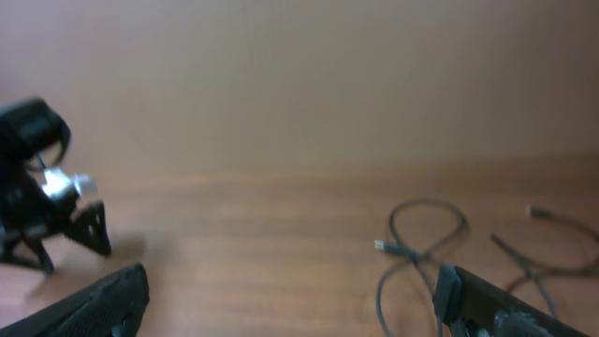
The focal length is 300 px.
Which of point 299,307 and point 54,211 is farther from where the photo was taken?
point 54,211

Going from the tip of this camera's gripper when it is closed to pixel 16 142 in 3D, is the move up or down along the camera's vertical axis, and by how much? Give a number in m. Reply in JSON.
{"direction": "up", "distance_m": 0.065}

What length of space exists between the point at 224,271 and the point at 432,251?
0.263m

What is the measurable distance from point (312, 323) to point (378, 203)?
236 mm

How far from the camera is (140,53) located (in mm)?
611

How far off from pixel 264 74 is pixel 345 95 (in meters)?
0.162

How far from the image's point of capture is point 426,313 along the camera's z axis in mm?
293

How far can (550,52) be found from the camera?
488 mm

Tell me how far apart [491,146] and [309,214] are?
1.230ft

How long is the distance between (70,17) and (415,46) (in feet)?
2.193

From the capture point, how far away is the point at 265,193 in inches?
22.65

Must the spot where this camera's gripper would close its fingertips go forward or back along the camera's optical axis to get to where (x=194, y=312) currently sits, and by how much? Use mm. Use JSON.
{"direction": "forward", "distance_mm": 242}

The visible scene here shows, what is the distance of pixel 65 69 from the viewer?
657 millimetres

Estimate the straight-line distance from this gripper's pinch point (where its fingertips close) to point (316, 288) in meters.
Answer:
0.270

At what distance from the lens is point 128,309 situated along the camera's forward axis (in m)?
0.083

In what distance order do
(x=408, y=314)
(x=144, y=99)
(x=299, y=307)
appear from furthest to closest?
1. (x=144, y=99)
2. (x=299, y=307)
3. (x=408, y=314)

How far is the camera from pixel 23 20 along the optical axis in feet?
2.043

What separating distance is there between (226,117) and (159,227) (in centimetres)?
25.5

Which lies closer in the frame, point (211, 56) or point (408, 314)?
point (408, 314)

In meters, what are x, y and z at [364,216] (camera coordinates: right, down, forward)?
(0.102, 0.074, 0.457)

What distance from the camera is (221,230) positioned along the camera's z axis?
1.571 feet

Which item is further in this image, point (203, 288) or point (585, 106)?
point (585, 106)

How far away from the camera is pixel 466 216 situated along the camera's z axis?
0.421 metres

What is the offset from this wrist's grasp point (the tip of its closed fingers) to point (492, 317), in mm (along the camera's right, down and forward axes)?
(47, 1, -24)

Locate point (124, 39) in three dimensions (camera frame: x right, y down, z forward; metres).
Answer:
(-0.344, -0.256, 0.604)

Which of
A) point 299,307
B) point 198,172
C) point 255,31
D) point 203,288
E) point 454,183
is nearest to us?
point 299,307

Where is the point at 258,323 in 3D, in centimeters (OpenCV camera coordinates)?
(-3.9, 16.1, 31.1)
